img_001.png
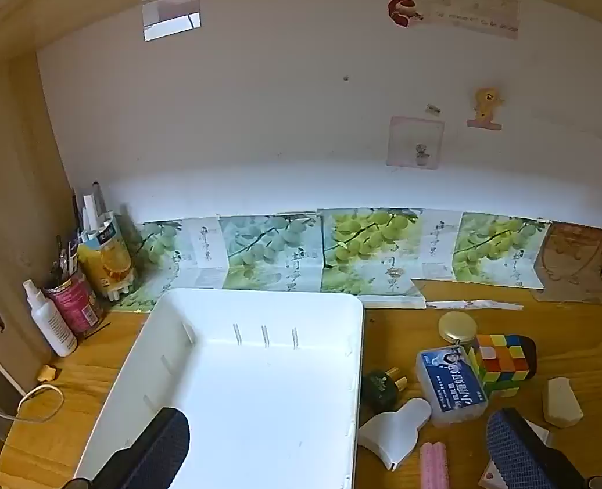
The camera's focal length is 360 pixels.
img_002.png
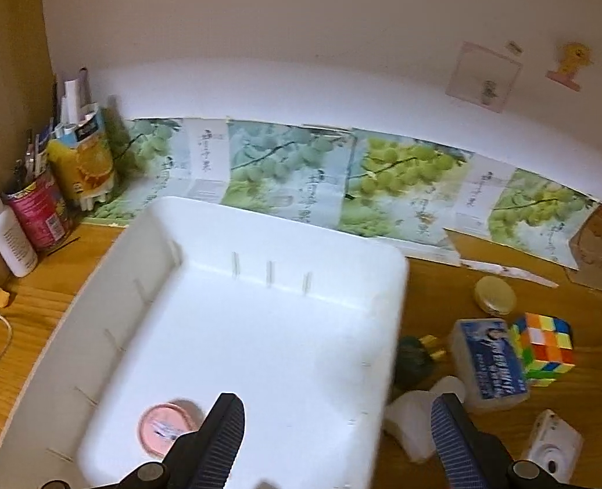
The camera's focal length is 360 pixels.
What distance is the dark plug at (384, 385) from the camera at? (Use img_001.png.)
The dark plug at (384, 385) sits about 13.2 in away.
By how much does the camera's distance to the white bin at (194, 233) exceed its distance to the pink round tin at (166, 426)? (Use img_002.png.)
4.3 in, approximately.
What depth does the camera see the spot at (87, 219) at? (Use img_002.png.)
Roughly 17.1 in.
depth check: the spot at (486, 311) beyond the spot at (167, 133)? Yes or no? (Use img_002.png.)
no
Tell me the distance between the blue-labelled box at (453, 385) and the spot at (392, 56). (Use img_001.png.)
Somewhere around 15.5 in.
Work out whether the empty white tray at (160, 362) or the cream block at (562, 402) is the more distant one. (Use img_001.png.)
I'd go with the empty white tray.
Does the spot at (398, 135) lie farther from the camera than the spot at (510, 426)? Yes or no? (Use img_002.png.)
yes
